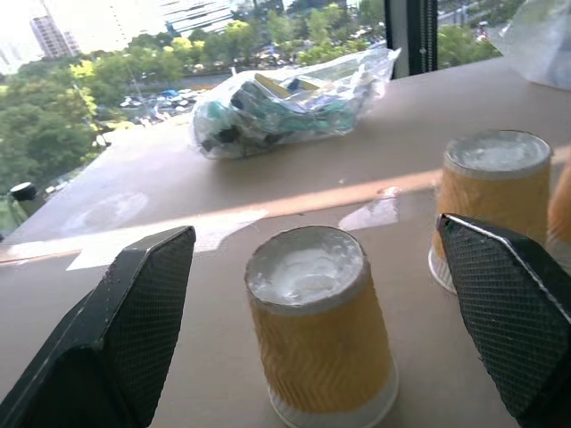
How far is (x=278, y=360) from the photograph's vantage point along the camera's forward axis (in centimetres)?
14.8

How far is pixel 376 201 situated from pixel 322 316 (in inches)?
7.88

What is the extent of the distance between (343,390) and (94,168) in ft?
1.927

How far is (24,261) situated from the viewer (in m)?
0.361

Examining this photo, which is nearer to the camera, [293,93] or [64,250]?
[64,250]

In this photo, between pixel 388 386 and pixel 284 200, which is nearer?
pixel 388 386

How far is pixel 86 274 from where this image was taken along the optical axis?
319mm

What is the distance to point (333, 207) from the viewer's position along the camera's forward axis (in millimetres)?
321

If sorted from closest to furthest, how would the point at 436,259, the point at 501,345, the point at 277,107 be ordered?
the point at 501,345 → the point at 436,259 → the point at 277,107

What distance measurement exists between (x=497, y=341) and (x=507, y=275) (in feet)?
0.050

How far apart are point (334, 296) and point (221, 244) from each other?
195mm

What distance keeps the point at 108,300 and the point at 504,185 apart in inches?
7.33

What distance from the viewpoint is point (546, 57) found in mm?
441

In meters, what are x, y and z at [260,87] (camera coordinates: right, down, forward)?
(-0.031, -0.158, 0.432)

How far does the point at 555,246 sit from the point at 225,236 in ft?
0.805

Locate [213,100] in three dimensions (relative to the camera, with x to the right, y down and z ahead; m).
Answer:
(-0.091, -0.145, 0.442)

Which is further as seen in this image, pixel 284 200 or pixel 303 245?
pixel 284 200

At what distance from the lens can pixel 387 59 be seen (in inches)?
18.42

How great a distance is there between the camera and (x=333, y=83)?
18.77 inches

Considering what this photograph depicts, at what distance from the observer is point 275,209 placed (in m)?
0.342

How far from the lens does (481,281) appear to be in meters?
0.080

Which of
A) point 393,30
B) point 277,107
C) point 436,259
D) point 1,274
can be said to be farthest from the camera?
point 393,30

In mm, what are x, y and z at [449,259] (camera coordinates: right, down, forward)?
(46, 13, 98)
